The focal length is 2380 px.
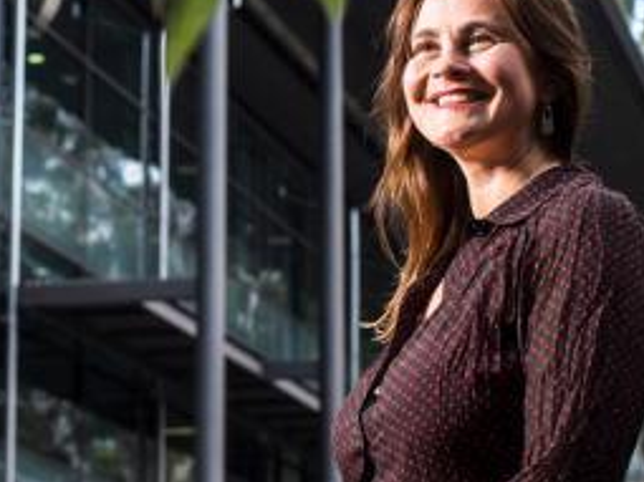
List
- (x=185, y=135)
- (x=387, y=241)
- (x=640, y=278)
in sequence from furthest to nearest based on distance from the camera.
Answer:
(x=185, y=135)
(x=387, y=241)
(x=640, y=278)

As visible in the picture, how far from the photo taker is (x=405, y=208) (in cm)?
267

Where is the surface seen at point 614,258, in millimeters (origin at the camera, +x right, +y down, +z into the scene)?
(269, 16, 2229)

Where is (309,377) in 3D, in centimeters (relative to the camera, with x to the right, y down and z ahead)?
(-16, 170, 2981)

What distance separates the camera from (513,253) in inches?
90.8

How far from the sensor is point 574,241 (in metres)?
2.24

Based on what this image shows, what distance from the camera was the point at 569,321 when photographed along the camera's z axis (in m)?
2.19

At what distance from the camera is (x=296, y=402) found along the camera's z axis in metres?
31.2

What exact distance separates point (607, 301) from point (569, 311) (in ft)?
0.12

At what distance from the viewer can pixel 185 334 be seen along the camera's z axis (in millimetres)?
26608

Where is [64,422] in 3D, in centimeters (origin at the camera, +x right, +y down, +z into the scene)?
(-278, 197, 2558)

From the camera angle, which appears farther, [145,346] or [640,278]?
[145,346]

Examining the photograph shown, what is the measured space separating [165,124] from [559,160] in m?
25.0

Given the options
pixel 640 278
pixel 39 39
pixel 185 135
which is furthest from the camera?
pixel 185 135

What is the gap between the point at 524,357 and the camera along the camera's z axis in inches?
88.8

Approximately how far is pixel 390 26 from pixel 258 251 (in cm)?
2961

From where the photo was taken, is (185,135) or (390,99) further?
(185,135)

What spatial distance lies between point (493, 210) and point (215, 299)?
67.1ft

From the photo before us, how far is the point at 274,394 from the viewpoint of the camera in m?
30.8

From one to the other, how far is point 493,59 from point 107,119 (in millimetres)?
25336

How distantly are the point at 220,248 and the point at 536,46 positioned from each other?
2041 centimetres

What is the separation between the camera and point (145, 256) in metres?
27.6

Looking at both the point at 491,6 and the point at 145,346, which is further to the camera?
the point at 145,346
